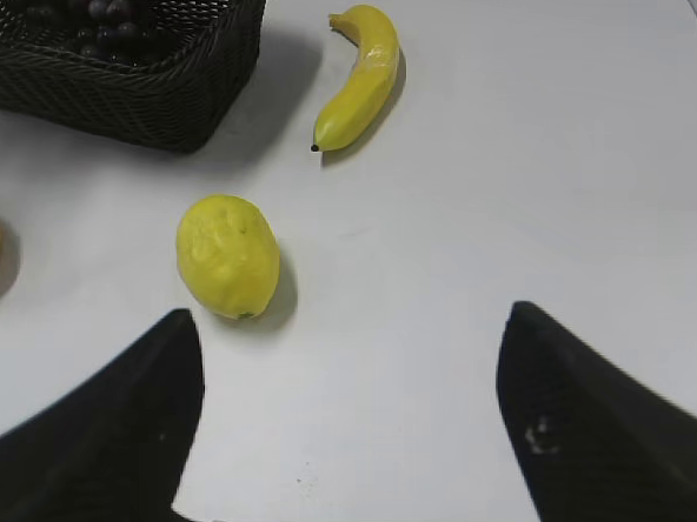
| the spot at pixel [592, 335] depth estimate | 34.9 cm. |
| range the spot at pixel [484, 49] to the spot at pixel [630, 154] | 16.4 cm. |
| range to the spot at pixel [119, 215] | 43.9 cm. |
| measured distance the spot at pixel [119, 215] to the spot at pixel [399, 196] | 21.1 cm. |
| the spot at pixel [608, 332] z-depth | 34.9 cm. |
| range to the spot at pixel [399, 196] | 42.3 cm. |
